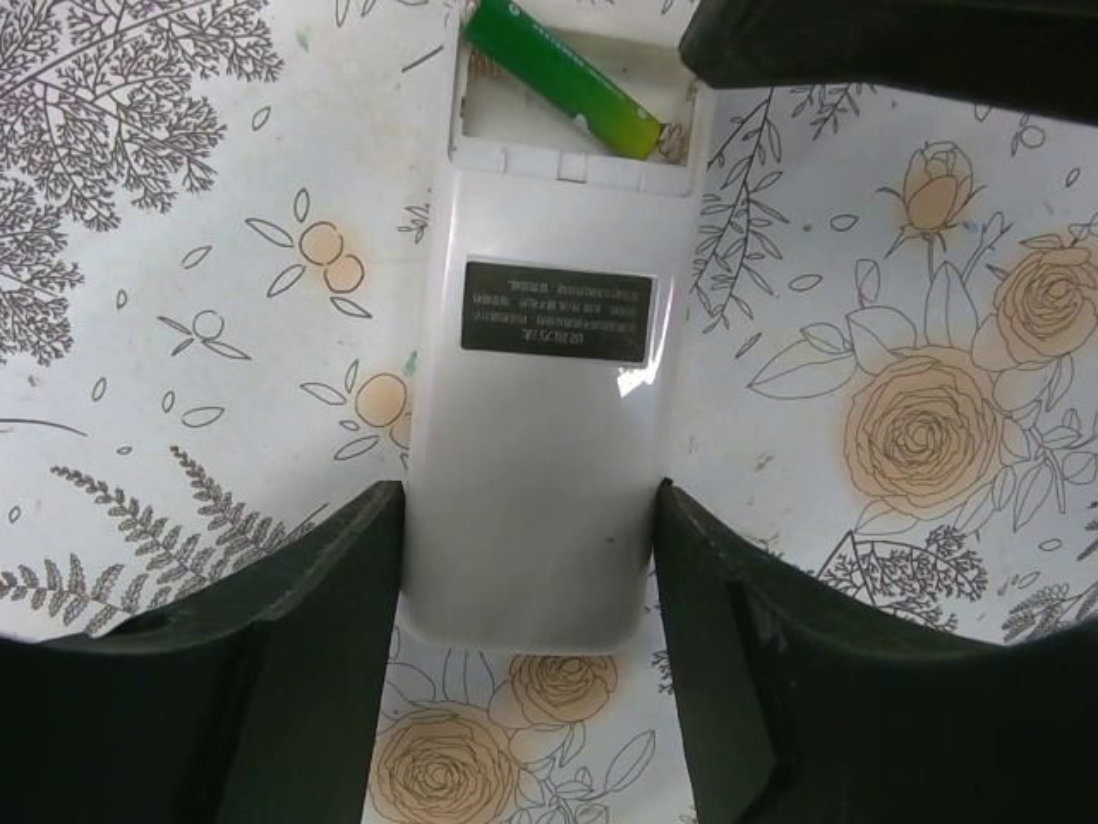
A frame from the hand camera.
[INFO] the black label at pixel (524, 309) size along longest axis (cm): 3.6
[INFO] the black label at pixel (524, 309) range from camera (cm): 13.1
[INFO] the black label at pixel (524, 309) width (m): 0.016
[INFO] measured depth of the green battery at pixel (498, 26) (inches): 4.8
